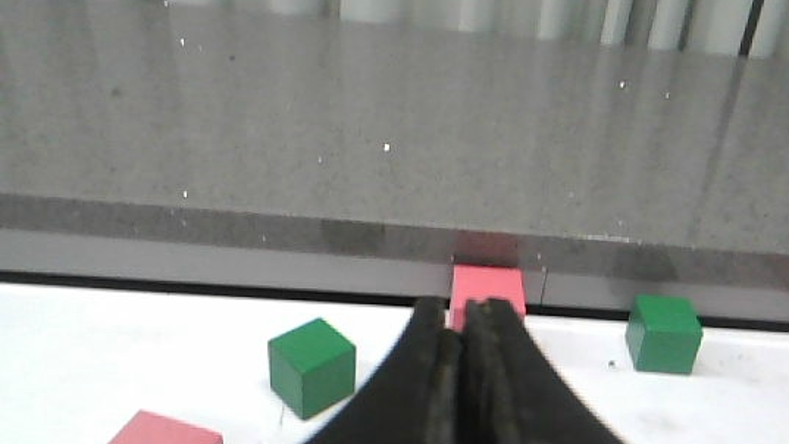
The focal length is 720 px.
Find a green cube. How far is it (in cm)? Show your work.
Position in the image: (312, 359)
Edge pixels: (272, 388), (352, 344)
Size in the image = sqrt((352 - 272)^2 + (388 - 344)^2) = 91 px
Physical size: about 7.3 cm
Distance from the camera = focal length * physical size / size in the image = 720 * 7.3 / 91 = 57.8 cm
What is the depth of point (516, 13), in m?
1.218
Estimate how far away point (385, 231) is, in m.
0.632
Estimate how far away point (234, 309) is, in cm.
65.0
